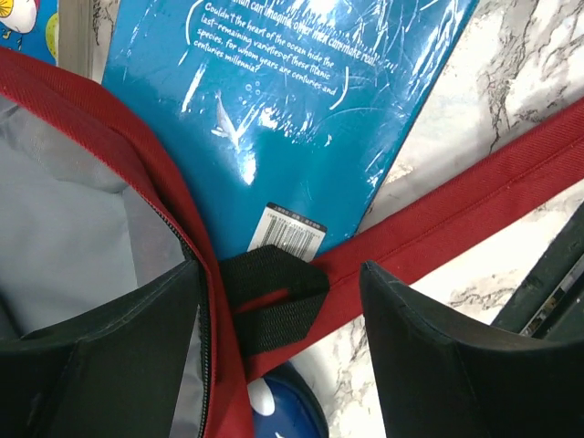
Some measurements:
1. Depth reading at the black buckle at x=274, y=297, in cm?
19.6 cm
2. Depth reading at the surface at x=432, y=221, in cm?
19.0 cm
3. Depth reading at the surface at x=391, y=245, in cm?
19.2 cm
